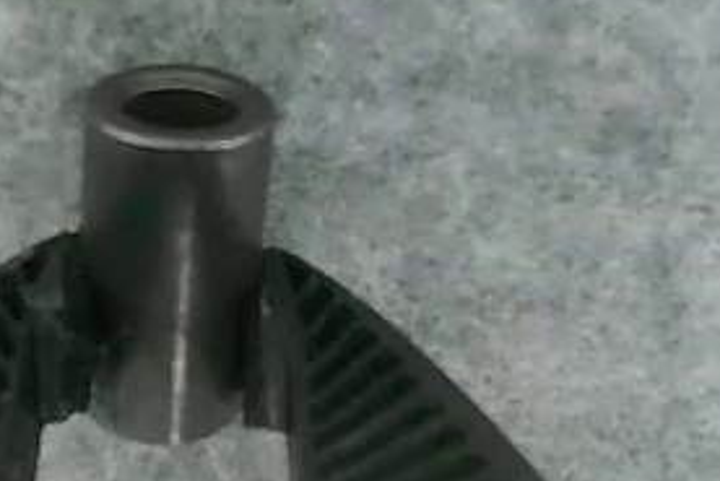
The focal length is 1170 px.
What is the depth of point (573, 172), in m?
0.14
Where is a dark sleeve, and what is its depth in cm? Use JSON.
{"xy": [170, 222], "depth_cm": 11.4}
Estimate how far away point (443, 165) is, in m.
0.14
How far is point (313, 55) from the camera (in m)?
0.13
